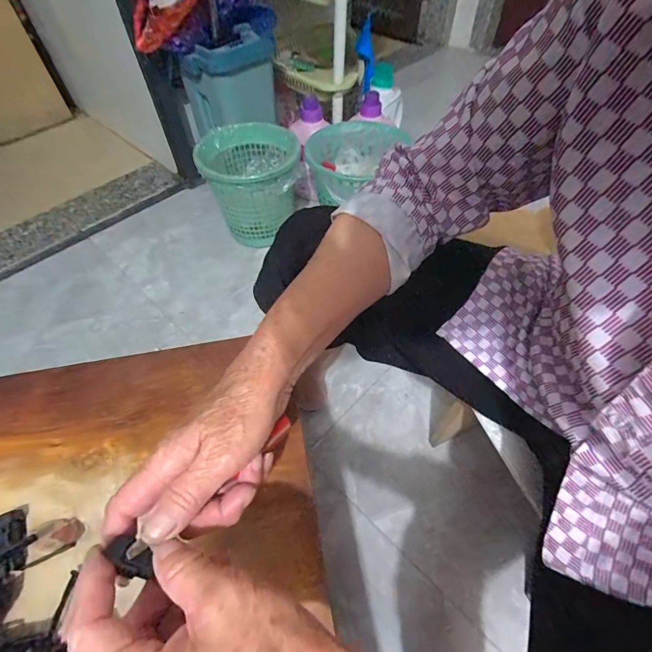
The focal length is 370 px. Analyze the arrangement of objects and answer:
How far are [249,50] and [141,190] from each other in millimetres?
558

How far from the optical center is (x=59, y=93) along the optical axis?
1457 millimetres

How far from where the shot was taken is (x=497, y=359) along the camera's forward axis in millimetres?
397

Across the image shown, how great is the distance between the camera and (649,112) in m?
0.185

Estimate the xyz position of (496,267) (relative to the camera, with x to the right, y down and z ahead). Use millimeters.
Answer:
(180, -61, 392)

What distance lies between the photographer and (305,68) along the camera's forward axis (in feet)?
3.853

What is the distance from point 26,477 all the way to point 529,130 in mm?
474

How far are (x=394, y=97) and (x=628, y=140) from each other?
1.001 meters

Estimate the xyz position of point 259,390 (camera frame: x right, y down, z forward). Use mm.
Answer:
(-41, 40, 229)

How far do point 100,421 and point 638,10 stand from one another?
0.461m

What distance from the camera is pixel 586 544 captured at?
0.302 meters

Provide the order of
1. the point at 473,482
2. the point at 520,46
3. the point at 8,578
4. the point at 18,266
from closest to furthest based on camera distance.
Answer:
1. the point at 520,46
2. the point at 8,578
3. the point at 473,482
4. the point at 18,266

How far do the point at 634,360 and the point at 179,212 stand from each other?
44.69 inches

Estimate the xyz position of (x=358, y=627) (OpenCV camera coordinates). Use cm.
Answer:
(4.9, 45.3, 55.6)

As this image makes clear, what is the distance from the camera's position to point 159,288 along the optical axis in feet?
3.075

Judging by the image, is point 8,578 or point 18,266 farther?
point 18,266

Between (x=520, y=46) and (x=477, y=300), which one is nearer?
(x=520, y=46)

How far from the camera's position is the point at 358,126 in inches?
37.21

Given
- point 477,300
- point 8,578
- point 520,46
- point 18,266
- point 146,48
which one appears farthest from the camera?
point 18,266

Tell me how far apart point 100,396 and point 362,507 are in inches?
18.67

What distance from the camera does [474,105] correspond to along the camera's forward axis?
260 millimetres

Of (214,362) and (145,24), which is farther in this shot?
(145,24)

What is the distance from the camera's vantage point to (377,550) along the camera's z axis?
61.8 centimetres
